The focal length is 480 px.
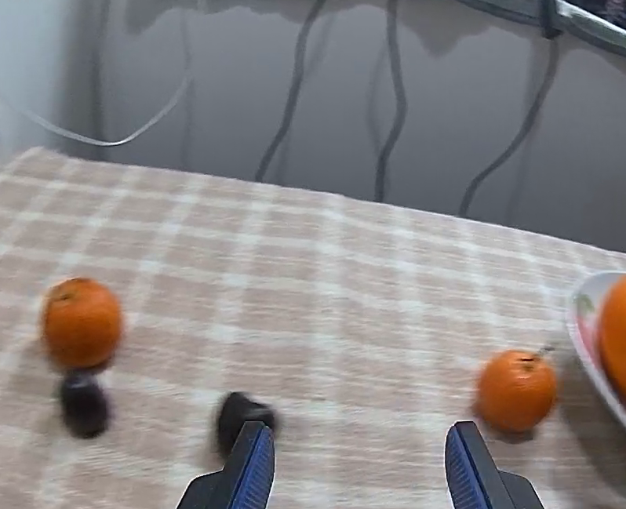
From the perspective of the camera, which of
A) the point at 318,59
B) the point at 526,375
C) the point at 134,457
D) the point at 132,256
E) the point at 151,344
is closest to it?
the point at 134,457

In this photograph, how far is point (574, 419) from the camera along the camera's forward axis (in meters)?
0.208

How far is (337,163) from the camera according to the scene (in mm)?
537

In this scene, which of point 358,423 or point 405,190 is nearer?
point 358,423

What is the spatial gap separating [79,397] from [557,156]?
0.543 m

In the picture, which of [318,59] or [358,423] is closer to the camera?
[358,423]

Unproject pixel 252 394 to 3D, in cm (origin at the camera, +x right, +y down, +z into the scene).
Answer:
(-2.6, 5.9, 19.7)

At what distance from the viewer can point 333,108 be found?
0.503m

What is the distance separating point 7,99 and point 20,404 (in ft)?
0.907

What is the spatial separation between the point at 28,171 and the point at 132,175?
8.6 centimetres

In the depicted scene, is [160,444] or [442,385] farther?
[442,385]

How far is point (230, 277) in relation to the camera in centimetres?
25.7

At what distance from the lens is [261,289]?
0.829ft

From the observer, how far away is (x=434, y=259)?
0.994 ft

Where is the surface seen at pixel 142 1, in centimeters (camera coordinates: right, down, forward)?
(-18.2, -26.6, 43.4)

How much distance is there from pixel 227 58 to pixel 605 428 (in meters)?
0.465

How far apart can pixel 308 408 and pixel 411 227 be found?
0.582ft

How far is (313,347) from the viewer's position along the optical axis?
0.225m

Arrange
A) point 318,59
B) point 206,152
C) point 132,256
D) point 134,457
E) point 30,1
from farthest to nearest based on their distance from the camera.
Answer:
point 206,152 → point 318,59 → point 30,1 → point 132,256 → point 134,457

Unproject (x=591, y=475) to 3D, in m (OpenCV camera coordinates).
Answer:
(0.128, 0.100, 0.178)

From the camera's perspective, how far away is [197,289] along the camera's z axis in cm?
24.5

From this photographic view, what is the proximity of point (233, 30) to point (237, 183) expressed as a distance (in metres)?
0.212

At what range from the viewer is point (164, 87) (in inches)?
19.28
